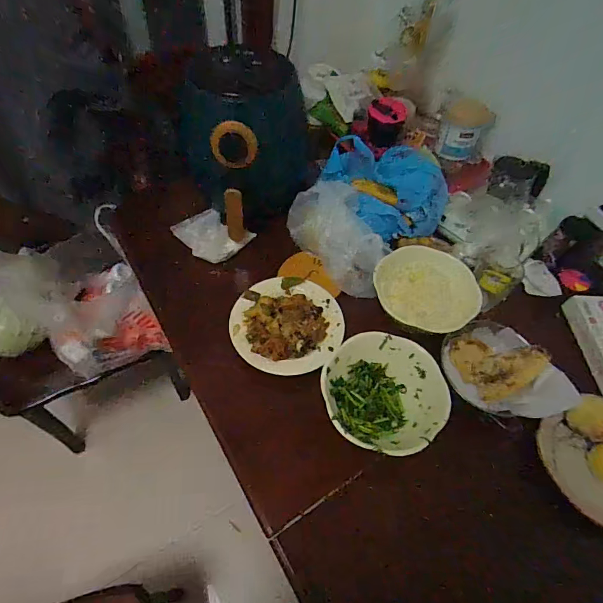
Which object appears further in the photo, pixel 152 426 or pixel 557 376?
pixel 152 426

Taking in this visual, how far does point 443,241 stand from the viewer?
2.720 feet

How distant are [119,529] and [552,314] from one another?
1.415m

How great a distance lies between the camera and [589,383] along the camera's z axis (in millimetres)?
751

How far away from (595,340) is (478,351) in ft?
0.781

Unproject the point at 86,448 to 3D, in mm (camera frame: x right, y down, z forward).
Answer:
(-722, 492, 1319)

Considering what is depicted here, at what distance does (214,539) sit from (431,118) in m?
1.572

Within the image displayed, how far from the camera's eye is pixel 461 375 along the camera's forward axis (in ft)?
2.360

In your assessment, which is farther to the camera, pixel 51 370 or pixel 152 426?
pixel 152 426

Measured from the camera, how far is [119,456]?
136.0 centimetres

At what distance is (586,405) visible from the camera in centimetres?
71.6

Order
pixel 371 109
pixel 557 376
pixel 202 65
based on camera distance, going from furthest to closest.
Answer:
pixel 371 109
pixel 202 65
pixel 557 376

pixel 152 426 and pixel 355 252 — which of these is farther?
pixel 152 426

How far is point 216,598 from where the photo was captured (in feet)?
4.657

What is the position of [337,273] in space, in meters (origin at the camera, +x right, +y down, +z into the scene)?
(0.073, -0.057, 0.798)

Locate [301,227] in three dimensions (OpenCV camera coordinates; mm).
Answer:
(1, -151, 805)

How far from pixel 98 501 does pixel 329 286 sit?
3.699 ft

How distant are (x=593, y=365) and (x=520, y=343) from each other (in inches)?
7.22

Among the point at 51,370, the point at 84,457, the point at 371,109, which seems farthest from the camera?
the point at 84,457

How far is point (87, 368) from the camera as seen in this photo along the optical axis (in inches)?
38.73

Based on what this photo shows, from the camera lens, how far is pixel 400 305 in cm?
77.5

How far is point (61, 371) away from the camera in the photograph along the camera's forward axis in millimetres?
1043

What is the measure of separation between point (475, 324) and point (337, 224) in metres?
0.330
